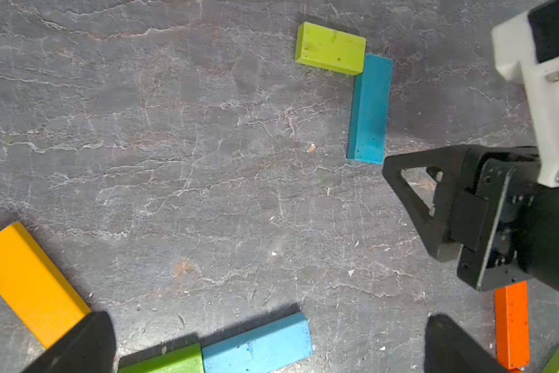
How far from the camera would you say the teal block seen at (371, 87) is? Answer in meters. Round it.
0.30 meters
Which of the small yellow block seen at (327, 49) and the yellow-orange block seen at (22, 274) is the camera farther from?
the small yellow block
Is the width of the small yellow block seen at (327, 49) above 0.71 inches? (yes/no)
yes
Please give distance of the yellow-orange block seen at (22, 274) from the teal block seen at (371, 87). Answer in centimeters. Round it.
29 centimeters
